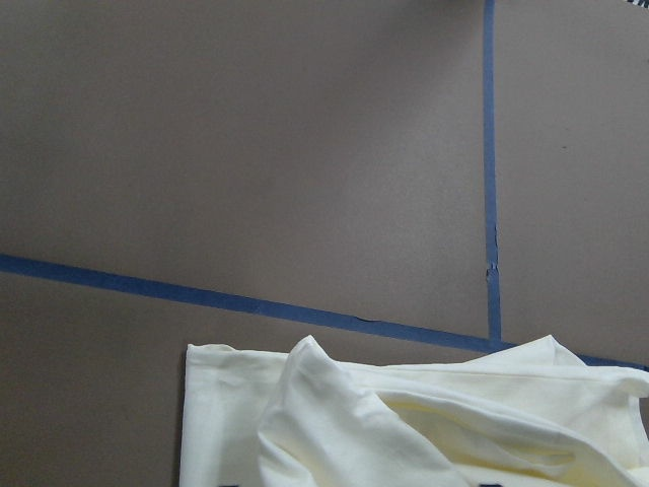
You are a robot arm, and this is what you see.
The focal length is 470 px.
Q: What's the distance from my viewpoint to the spot at pixel 113,29?
A: 34.9 cm
Q: What's the distance from my viewpoint to the spot at pixel 648,398?
A: 34.1 cm
Q: What's the distance from my viewpoint to the spot at pixel 83,395?
A: 26.3 cm
Q: What's the distance from my viewpoint to the spot at pixel 296,172?
A: 34.2 cm
Q: What's the distance from my viewpoint to the spot at pixel 607,209?
A: 39.8 cm
Q: What's the distance from my viewpoint to the spot at pixel 272,62?
A: 37.1 cm
